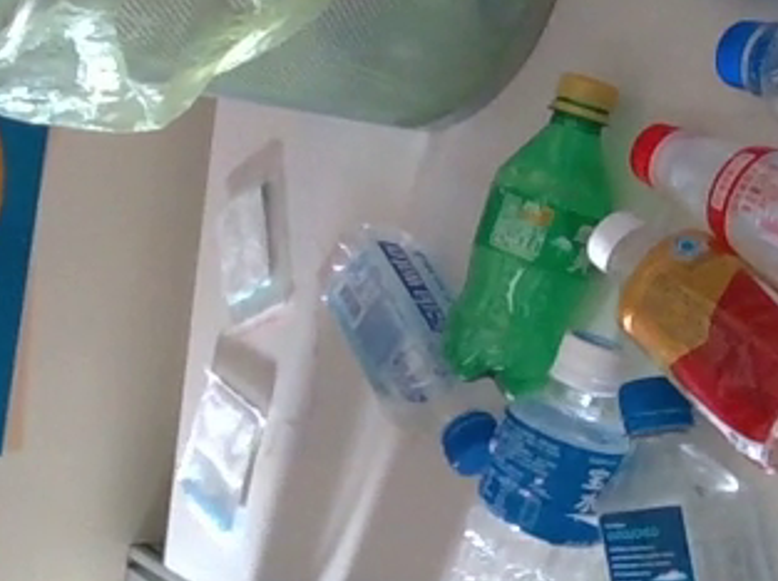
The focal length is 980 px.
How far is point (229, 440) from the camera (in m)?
0.757
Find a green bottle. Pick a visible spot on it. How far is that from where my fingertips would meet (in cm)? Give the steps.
Where the fingertips would meet: at (389, 535), depth ≈ 9.4 cm
Green bottle: at (515, 309), depth ≈ 47.3 cm
Ahead = object depth - fingertip depth = 47.3 - 9.4 = 37.9 cm
Right of the fingertips ≈ 6.7 cm
Down from the fingertips ≈ 2.6 cm
Total distance = √(ahead² + right² + down²) = √(37.9² + 6.7² + 2.6²) = 38.6 cm
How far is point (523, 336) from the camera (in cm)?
47.6
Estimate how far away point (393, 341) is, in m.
0.535
